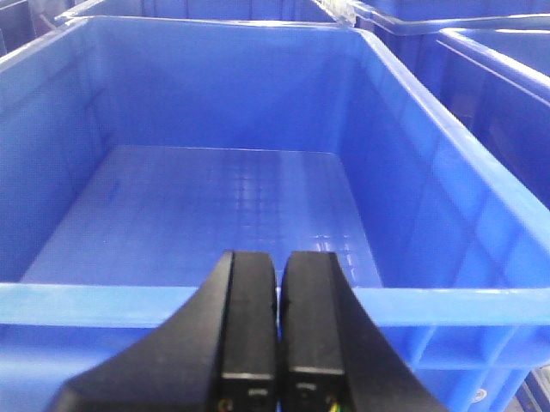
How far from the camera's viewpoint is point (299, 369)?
0.240 ft

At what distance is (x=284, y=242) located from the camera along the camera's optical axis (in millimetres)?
406

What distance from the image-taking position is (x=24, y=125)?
34.7 cm

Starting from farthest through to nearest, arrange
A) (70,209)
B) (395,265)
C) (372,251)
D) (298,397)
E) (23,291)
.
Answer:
(70,209) → (372,251) → (395,265) → (23,291) → (298,397)

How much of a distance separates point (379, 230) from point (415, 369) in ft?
0.713

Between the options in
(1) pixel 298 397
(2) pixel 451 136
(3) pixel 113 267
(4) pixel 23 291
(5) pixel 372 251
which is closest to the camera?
(1) pixel 298 397

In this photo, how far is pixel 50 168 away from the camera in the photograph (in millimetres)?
393

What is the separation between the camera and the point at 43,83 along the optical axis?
1.222 ft

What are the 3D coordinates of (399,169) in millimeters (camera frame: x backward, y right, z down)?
(-333, 104, -13)

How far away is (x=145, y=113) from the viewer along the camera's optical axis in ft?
1.742

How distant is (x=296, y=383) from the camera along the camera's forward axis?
0.241ft

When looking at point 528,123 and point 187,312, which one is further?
point 528,123

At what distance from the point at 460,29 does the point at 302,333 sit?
0.572 metres

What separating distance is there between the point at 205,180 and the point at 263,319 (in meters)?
0.413

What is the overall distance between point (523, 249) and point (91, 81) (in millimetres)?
443

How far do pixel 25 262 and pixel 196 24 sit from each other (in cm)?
30.0

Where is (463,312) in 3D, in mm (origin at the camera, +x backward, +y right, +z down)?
(-140, 64, 42)

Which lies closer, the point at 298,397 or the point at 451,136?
the point at 298,397

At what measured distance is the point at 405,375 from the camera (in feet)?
0.231

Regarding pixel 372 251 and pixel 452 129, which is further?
pixel 372 251

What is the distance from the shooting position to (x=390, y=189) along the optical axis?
13.80 inches

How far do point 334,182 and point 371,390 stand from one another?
441 mm

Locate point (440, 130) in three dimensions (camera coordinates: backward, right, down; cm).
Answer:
(-26.4, 10.8, -3.4)
